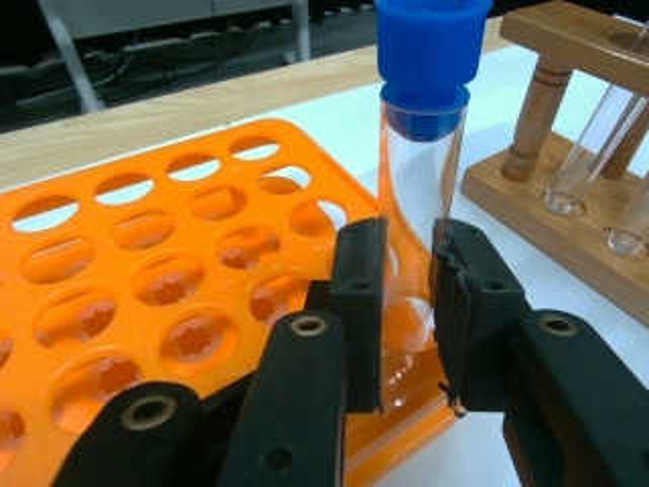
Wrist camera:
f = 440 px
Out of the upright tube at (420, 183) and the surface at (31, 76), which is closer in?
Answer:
the upright tube at (420, 183)
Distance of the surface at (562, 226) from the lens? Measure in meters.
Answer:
0.178 meters
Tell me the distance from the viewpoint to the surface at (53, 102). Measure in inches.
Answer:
63.4 inches
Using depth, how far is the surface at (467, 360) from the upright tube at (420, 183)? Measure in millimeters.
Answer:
33 millimeters
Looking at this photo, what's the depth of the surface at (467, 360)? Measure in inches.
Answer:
3.0 inches
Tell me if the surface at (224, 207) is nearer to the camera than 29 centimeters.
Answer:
yes
